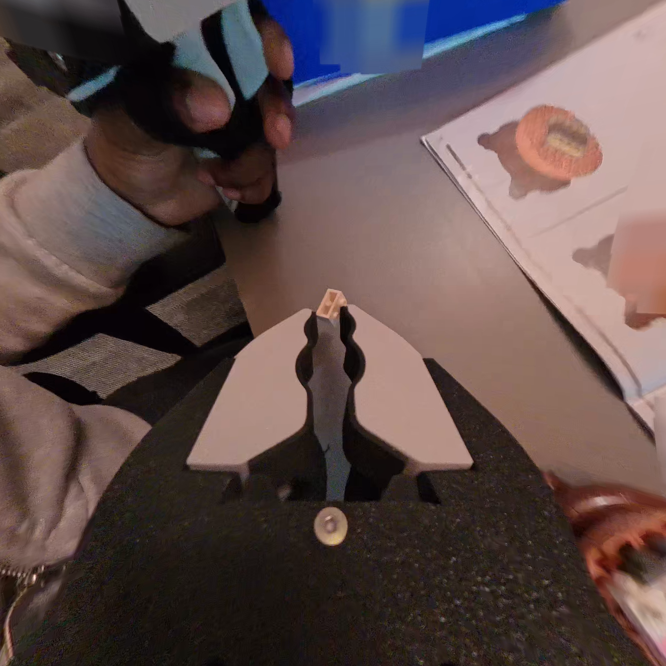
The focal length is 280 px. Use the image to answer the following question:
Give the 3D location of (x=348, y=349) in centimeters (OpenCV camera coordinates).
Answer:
(0.6, 0.6, 10.3)

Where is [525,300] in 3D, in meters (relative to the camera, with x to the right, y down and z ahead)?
(0.110, -0.018, 0.159)

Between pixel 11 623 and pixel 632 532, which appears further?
pixel 11 623

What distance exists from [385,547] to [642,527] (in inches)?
4.00

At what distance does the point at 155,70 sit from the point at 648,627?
226 mm

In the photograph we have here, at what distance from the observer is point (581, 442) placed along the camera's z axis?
14.1 centimetres

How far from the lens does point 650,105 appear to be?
17.0 centimetres

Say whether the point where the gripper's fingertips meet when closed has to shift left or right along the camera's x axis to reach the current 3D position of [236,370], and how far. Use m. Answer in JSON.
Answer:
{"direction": "left", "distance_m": 0.029}

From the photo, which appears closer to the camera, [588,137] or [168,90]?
[168,90]

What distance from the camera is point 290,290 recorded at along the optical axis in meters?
0.18

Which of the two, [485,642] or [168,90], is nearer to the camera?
[485,642]

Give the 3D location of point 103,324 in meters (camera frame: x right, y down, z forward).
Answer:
(-0.228, -0.008, 0.278)

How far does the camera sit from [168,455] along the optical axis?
65 mm

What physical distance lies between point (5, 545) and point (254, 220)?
0.673ft

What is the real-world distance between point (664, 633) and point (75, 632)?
137mm

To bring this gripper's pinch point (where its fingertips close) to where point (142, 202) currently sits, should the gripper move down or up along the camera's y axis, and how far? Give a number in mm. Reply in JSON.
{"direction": "up", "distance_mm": 65}

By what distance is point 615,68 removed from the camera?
178mm

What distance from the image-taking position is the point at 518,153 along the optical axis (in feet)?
0.58

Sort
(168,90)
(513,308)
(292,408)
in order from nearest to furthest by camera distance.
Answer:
(292,408) → (168,90) → (513,308)

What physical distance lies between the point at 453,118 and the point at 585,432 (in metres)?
0.21

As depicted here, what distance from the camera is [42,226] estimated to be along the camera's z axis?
0.548 feet

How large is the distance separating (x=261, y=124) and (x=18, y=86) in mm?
2273

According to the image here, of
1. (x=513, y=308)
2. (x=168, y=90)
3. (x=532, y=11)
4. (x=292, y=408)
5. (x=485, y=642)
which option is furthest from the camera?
(x=532, y=11)

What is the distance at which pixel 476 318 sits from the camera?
0.529 ft

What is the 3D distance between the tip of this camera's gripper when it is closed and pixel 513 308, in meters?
0.11

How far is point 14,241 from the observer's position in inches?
6.63

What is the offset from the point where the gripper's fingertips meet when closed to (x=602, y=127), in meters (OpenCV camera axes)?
(0.167, -0.116, 0.029)
